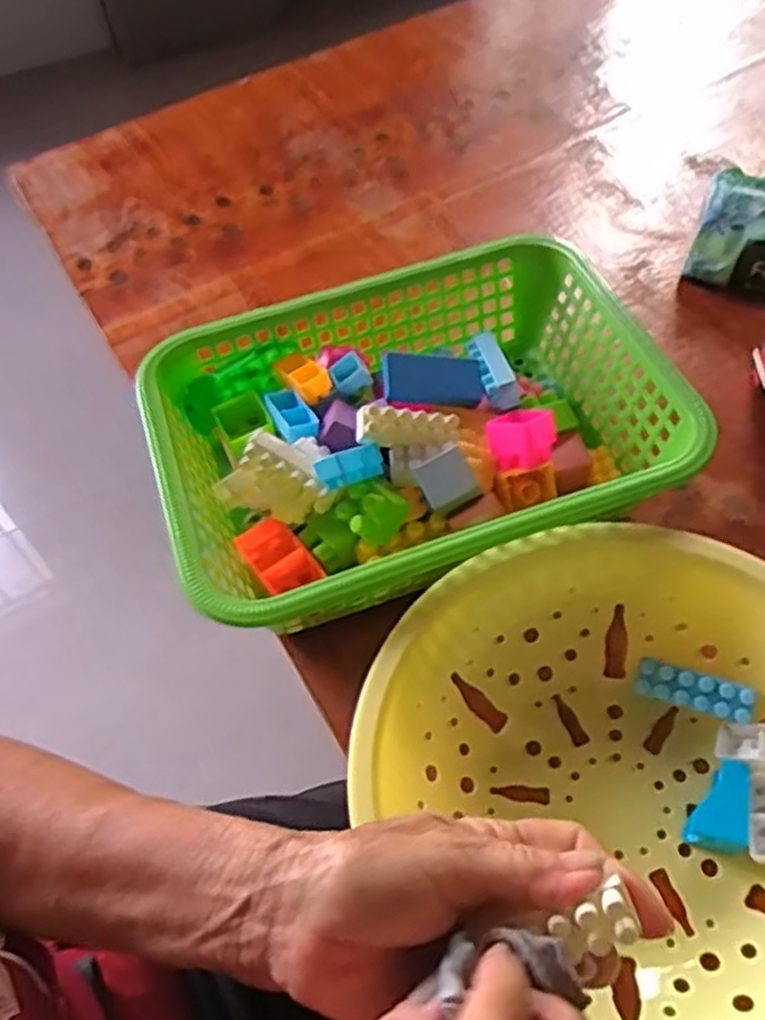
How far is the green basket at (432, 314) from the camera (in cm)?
50.5
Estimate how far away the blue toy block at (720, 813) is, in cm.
39.4
